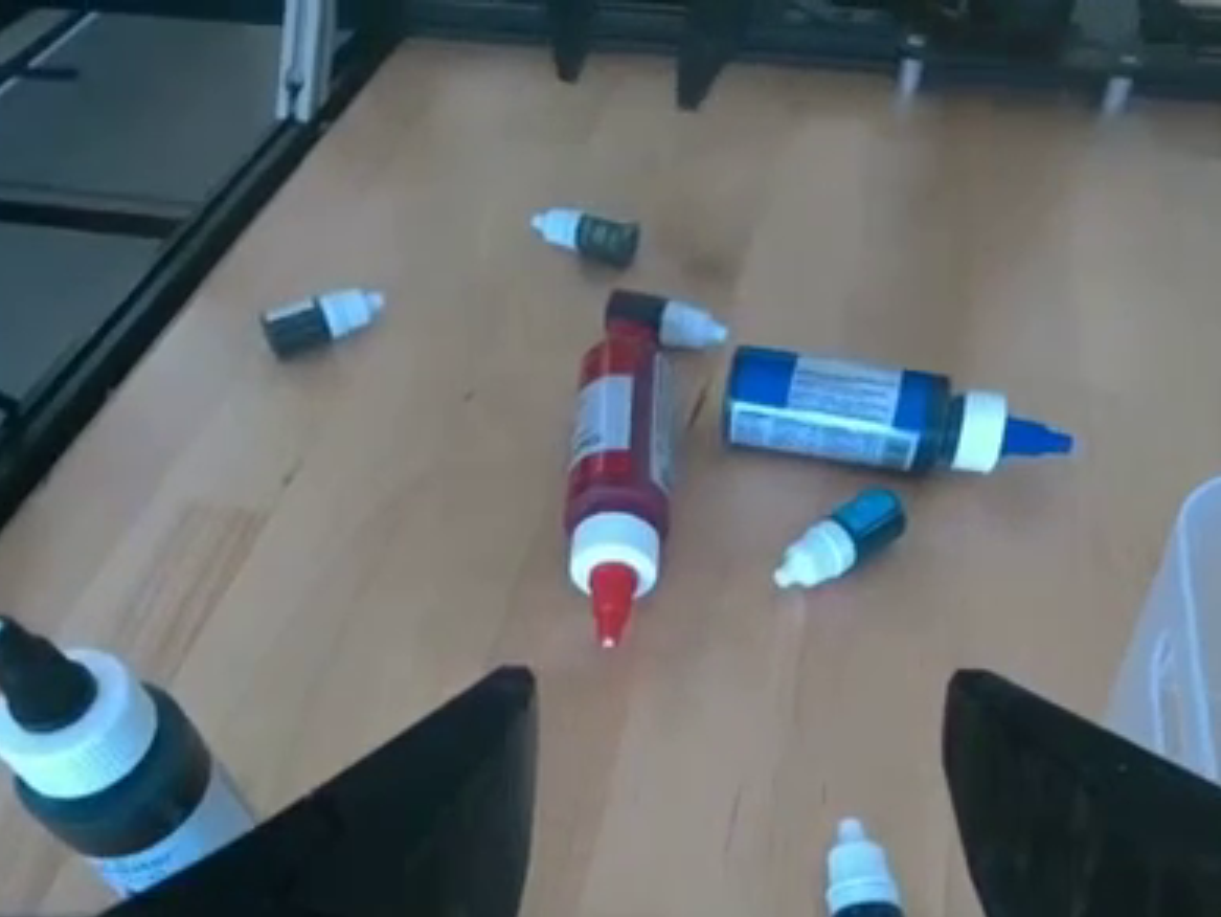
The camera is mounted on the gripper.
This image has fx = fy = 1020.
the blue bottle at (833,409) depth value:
14 inches
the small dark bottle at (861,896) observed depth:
10 inches
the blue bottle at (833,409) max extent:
5 inches
